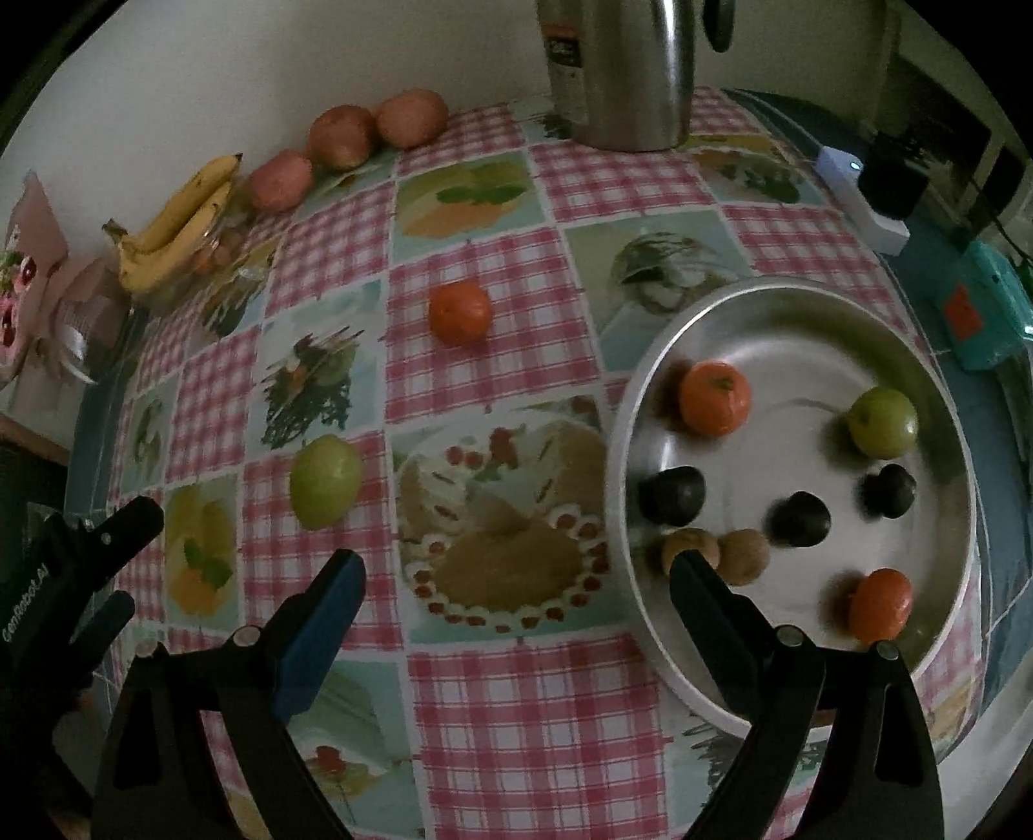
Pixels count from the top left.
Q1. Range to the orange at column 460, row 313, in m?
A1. 0.199 m

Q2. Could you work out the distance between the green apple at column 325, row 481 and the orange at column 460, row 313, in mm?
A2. 111 mm

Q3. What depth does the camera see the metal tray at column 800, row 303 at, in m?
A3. 0.166 m

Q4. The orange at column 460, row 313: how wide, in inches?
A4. 1.4 in

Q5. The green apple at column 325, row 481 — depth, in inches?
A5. 7.2 in

